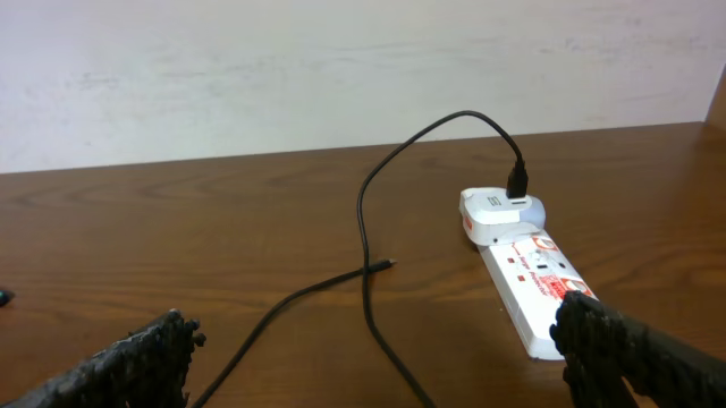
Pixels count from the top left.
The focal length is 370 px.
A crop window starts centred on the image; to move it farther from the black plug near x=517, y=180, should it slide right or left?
left
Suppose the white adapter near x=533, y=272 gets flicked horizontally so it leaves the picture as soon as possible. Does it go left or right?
right
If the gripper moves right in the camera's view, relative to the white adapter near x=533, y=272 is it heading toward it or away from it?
toward it
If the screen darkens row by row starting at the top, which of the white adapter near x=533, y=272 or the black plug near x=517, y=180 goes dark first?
the black plug
